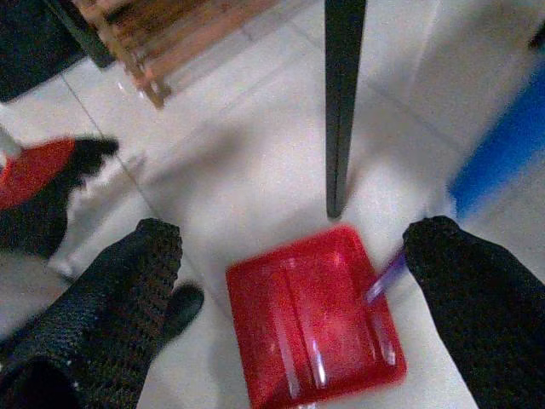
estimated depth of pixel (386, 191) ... 63.2 cm
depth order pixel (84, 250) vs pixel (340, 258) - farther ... pixel (84, 250)
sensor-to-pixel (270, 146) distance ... 73.0 cm
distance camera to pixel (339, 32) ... 26.8 cm
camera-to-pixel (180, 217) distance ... 70.6 cm
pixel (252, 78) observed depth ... 81.2 cm
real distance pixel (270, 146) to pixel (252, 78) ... 19.8 cm
